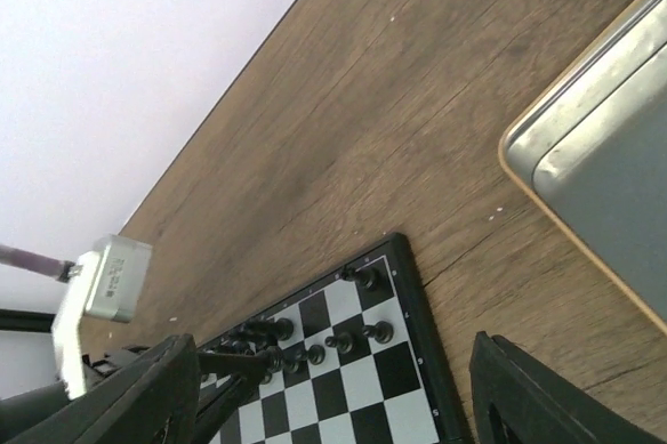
Q1. How far away from the fingertips is the black pawn near (380, 332)? Report lengths in inches. Leave out the unit.
A1. 8.8

Q2. how much do i slide the jaws over and up or down so they're lined up on the board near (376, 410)
Report lengths in inches.
A2. right: 1.2 / down: 7.3

Q3. Does the TCP fall short of the board after 3 inches along its heading?
A3. yes

